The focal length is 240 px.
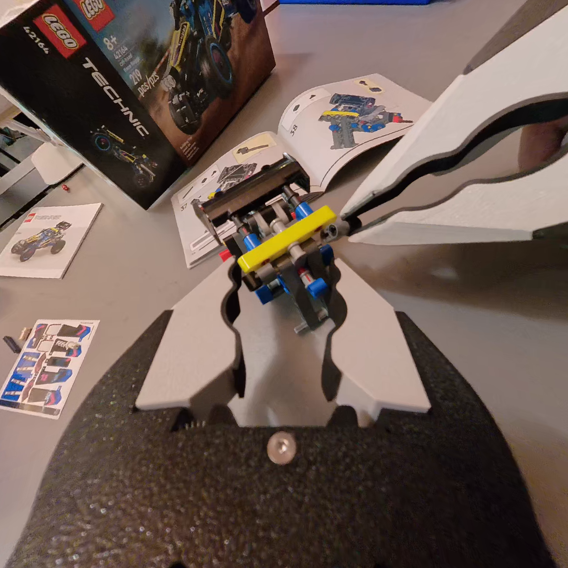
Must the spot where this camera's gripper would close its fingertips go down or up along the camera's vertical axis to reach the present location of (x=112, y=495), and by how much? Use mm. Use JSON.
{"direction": "down", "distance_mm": 53}

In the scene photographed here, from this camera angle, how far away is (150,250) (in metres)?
0.238

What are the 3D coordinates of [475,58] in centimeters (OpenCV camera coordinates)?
(6.6, -7.8, 8.2)

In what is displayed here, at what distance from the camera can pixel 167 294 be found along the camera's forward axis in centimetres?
20.7

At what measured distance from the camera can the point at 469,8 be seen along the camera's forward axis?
25.5 cm

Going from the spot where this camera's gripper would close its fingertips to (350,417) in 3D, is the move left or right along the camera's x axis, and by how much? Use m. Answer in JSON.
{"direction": "right", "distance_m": 0.016}

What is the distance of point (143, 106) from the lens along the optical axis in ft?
0.704

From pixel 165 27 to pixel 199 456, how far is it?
0.310m

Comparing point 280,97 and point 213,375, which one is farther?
point 280,97

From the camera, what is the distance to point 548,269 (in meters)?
0.136

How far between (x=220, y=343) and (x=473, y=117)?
0.118 metres

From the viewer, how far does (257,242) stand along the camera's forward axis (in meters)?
0.120

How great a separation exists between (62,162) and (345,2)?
1.585 ft

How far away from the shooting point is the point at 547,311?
128mm

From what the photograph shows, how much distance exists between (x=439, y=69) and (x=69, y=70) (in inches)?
12.38

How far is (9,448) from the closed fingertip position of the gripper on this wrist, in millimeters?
260

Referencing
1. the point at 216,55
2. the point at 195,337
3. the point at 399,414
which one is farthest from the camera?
the point at 216,55

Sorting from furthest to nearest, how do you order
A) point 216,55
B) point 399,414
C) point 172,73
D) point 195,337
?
1. point 216,55
2. point 172,73
3. point 195,337
4. point 399,414

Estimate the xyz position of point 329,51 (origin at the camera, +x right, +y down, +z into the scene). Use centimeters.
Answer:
(5.6, -29.1, 29.8)

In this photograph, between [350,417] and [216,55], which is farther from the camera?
[216,55]

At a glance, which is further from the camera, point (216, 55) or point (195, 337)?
point (216, 55)

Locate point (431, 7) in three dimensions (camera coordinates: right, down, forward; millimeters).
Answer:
(170, -319, 275)

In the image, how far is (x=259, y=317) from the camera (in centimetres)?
17.4

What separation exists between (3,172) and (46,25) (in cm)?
196.8

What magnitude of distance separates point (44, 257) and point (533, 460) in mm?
443

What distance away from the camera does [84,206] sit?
0.303m

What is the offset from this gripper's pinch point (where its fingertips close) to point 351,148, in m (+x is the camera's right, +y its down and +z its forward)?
(0.054, -0.095, 0.040)
